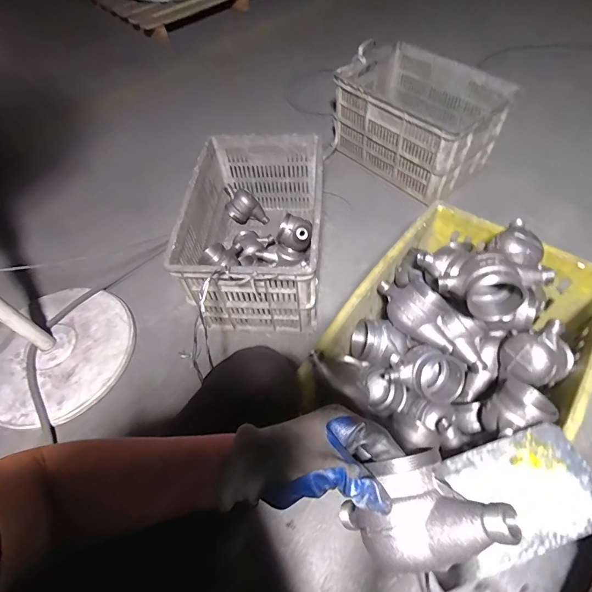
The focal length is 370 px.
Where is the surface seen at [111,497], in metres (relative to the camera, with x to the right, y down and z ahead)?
(-0.145, 0.158, 0.293)

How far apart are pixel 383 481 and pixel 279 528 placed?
21.03 inches

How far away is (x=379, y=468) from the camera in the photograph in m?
0.299

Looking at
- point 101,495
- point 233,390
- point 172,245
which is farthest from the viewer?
point 172,245

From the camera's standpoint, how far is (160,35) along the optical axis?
185.5 cm

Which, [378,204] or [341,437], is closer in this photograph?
[341,437]

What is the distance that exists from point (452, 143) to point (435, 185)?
0.136 metres

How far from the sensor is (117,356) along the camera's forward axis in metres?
0.909

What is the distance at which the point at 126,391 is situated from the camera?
898 mm

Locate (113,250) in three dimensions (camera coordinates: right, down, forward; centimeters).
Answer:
(-55.9, -14.0, 114.1)

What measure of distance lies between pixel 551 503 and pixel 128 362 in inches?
34.70

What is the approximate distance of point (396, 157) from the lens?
3.833 ft

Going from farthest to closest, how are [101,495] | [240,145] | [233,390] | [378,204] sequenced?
1. [378,204]
2. [240,145]
3. [233,390]
4. [101,495]

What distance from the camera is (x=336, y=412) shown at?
30.6 centimetres

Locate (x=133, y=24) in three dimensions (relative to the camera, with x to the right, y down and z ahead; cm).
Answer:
(-78.3, -130.2, 179.0)

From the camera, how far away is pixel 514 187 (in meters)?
1.180

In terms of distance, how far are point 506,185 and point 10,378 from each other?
1.490m

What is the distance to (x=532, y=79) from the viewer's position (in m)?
1.547

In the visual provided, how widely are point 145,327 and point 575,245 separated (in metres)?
1.215

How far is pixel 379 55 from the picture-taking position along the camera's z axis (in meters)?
1.243

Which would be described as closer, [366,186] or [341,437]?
[341,437]

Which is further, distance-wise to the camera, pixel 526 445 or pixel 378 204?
pixel 378 204

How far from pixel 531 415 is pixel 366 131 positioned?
0.963m
